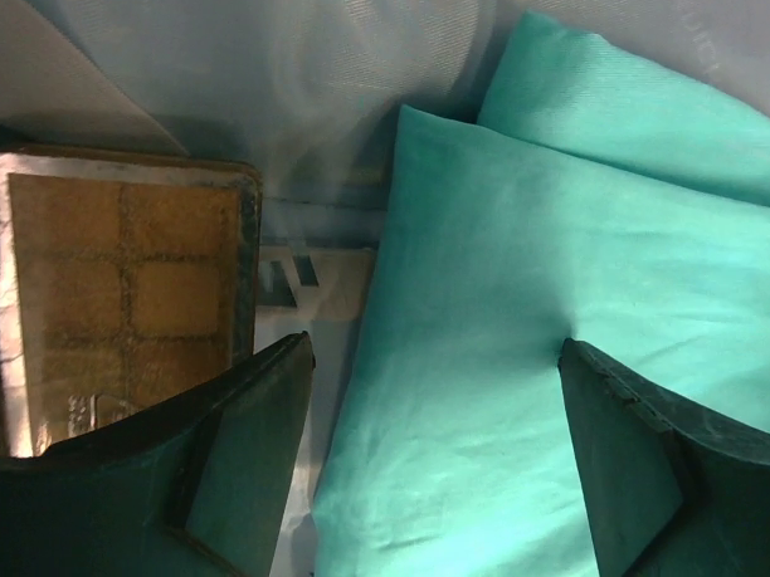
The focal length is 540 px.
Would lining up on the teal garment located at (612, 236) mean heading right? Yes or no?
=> Yes.
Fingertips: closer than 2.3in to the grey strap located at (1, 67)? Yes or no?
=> No.
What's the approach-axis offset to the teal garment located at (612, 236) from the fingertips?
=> 1.6cm.
